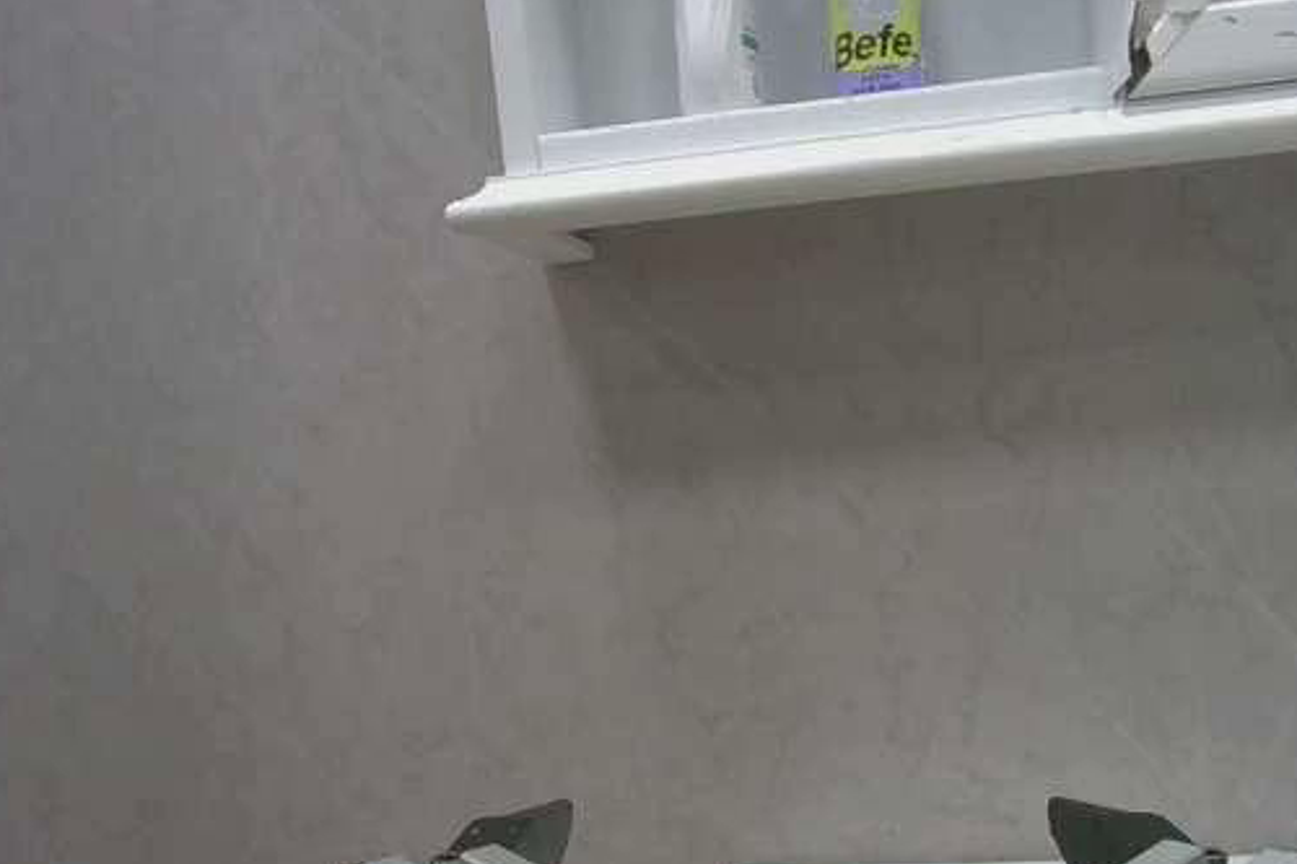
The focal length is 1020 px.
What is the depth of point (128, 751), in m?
0.67
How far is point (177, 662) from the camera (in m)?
0.65
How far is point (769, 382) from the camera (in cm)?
56.8
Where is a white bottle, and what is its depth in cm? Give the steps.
Position in the image: (717, 45)
Endpoints: (675, 31), (753, 27)
Size in pixels = √((753 - 675)² + (31 - 27)²) = 78 px
Real size ≈ 3.6 cm
Depth = focal length · real size / size in pixels = 1020 · 3.6 / 78 = 47.1 cm
